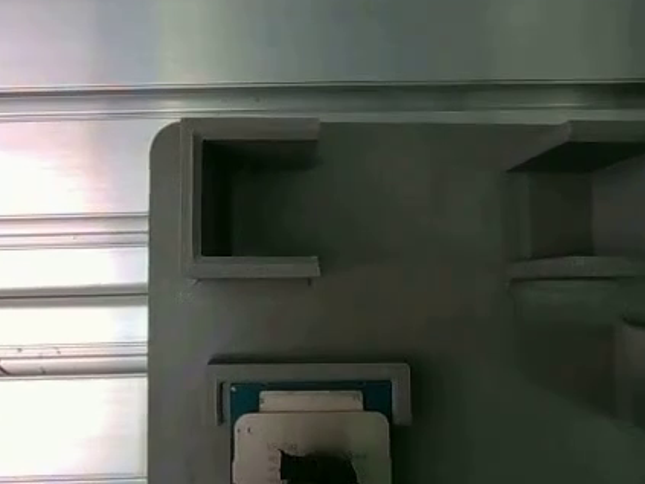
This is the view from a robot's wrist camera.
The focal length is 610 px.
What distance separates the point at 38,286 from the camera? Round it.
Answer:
18 cm.
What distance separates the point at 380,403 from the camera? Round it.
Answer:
17 cm.
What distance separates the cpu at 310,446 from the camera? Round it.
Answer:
16 cm.
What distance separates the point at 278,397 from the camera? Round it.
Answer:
17 cm.
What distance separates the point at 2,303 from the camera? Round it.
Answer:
18 cm.
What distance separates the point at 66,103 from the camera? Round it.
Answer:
18 cm.
